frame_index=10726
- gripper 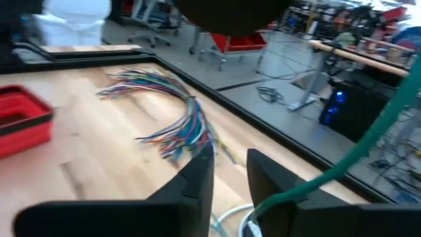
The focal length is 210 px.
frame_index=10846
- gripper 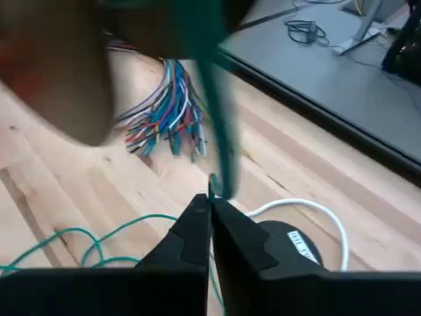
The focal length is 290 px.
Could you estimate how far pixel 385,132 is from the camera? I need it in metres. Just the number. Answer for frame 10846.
1.69
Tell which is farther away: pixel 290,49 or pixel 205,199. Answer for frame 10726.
pixel 290,49
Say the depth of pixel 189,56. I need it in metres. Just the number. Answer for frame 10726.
3.36
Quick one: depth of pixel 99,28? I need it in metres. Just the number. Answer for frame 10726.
1.73
